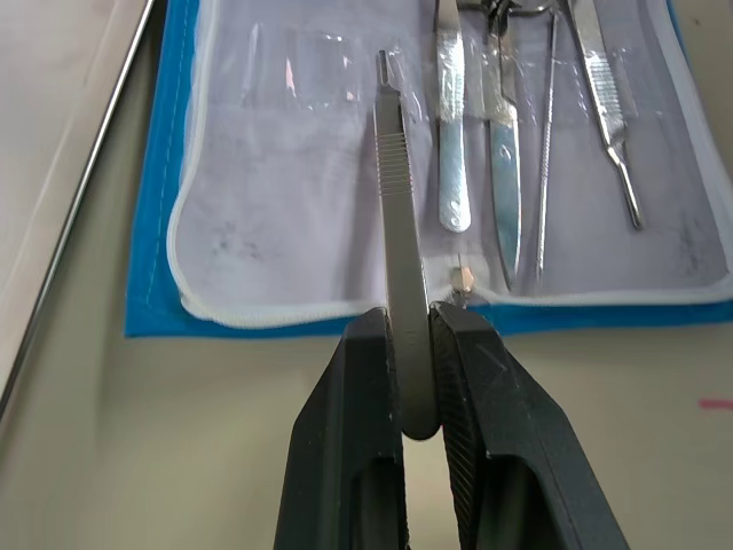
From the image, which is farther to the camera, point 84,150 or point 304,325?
point 84,150

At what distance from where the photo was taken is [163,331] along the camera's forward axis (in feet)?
0.39

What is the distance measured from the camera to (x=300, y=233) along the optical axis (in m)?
0.13

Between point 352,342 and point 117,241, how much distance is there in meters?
0.10

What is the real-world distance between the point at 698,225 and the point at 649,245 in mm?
19

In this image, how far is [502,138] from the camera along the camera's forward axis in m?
0.15

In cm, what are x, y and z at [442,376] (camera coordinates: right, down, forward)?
(1.4, 1.9, 8.3)

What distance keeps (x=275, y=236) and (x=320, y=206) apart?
16 millimetres

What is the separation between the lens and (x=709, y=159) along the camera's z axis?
151mm

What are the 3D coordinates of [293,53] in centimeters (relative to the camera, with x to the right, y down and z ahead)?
(-2.4, -7.3, 14.9)

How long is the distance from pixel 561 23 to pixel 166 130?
14.5 cm

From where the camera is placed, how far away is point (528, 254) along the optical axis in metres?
0.14

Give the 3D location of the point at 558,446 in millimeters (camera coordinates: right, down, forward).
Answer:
(26, 24, 62)

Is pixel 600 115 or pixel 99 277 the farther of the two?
pixel 600 115

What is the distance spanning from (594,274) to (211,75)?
0.14 metres

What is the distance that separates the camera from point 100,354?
12.7 cm

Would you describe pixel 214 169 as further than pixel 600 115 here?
No

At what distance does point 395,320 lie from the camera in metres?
0.10

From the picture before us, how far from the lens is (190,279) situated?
4.63 inches

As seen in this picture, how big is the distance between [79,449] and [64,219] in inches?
2.64

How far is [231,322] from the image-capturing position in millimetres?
112
